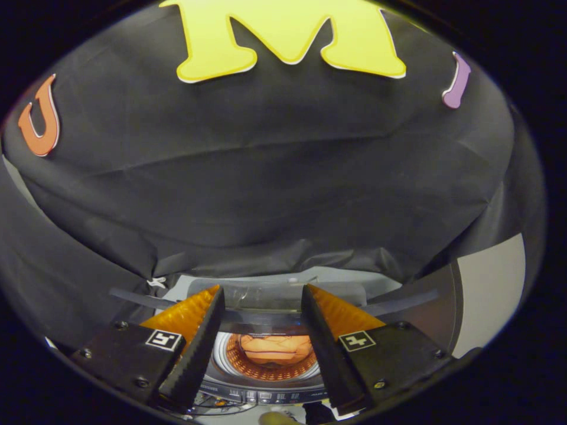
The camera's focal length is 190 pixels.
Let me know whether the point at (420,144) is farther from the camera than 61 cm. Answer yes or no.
no
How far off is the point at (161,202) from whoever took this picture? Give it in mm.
449 mm
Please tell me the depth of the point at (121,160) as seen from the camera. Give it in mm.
292 mm
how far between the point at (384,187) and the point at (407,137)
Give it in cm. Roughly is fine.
20 cm
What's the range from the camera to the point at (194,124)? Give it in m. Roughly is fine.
0.27 m
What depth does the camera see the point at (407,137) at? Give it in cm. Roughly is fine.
33 cm
